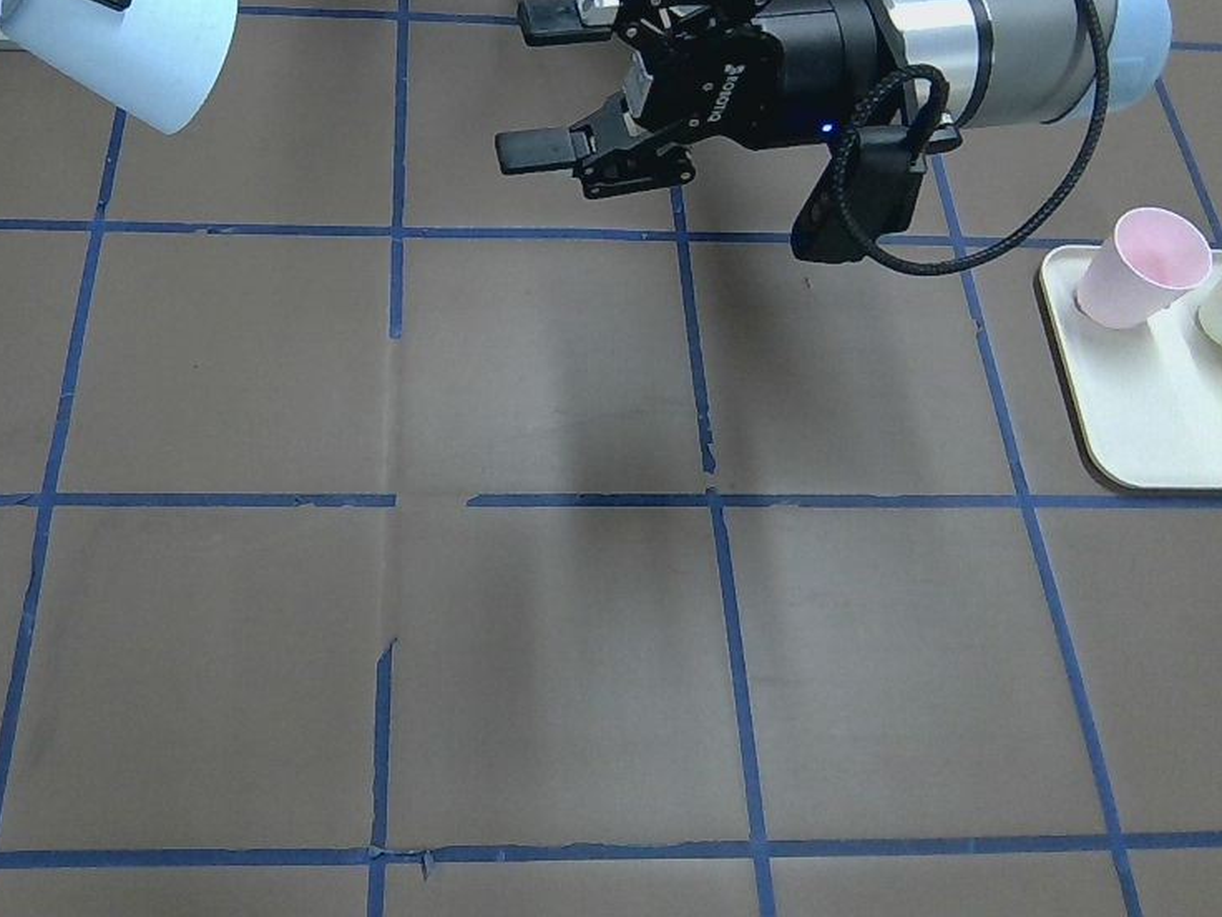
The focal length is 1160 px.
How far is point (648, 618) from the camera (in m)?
0.820
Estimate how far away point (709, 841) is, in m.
0.744
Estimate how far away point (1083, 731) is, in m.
0.796
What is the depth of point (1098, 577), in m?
0.851
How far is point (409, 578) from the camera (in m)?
0.826
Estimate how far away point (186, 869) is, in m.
0.724
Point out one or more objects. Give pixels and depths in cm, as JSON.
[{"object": "pink plastic cup", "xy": [1151, 256], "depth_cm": 93.9}, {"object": "white plastic tray", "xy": [1161, 407], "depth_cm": 91.7}]
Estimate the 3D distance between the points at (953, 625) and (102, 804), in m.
0.594
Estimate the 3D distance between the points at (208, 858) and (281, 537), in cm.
21.2
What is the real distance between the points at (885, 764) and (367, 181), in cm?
59.9
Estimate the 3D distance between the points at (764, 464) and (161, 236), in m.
0.518
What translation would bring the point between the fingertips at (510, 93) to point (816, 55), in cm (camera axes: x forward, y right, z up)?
-1.3, 13.7, 1.4
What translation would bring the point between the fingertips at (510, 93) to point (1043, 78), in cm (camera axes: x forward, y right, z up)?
1.3, 25.2, 1.0
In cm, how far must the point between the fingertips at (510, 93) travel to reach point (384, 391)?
40.6
